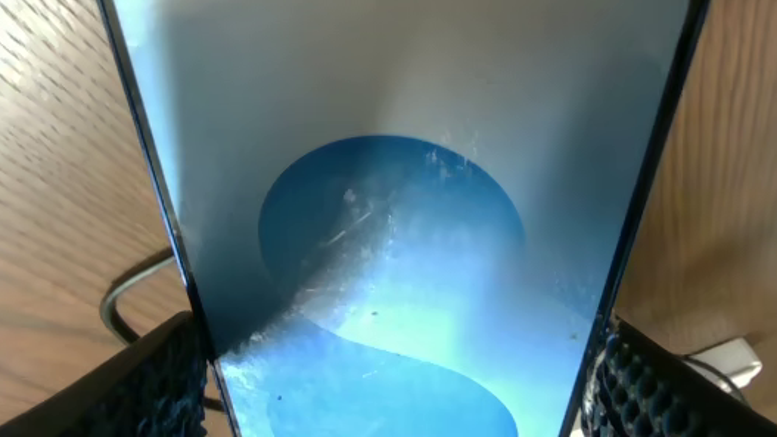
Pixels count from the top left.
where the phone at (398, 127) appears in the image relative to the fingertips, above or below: above
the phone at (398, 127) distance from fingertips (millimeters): 49
